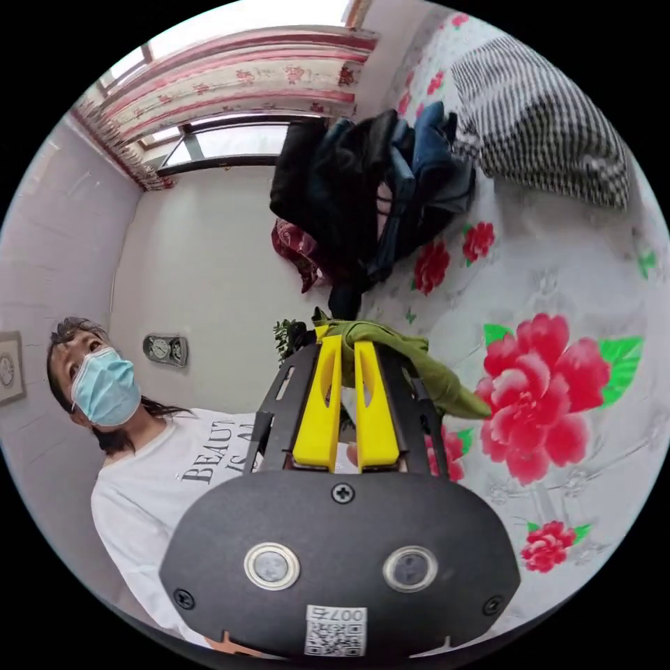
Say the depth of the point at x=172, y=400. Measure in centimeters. Depth: 195.8 centimeters.
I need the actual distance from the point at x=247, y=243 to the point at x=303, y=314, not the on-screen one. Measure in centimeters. Around 105.2 centimeters, point to point.
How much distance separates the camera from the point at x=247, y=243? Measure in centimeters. 191.4 centimeters or so.
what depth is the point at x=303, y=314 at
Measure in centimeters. Around 207.9 centimeters.
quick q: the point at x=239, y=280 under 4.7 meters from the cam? yes
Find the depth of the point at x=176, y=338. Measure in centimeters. Depth: 187.9 centimeters.
